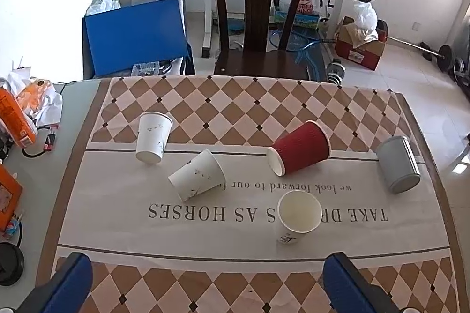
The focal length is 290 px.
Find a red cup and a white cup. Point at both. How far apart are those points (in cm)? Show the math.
Red cup: at (300, 147), depth: about 52.9 cm
White cup: at (152, 144), depth: about 56.0 cm
Difference across the image: about 28.5 cm
Depth difference = 56.0 - 52.9 = 3.1 cm
Straight-line distance = sqrt(difference across the image^2 + depth difference^2) = sqrt(28.5^2 + 3.1^2) = 28.7 cm
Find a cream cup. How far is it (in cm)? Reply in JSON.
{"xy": [299, 217], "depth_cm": 44.2}
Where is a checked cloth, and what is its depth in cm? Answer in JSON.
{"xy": [251, 303], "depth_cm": 43.8}
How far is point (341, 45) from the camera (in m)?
1.95
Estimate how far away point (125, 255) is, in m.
0.49
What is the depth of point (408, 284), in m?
0.43
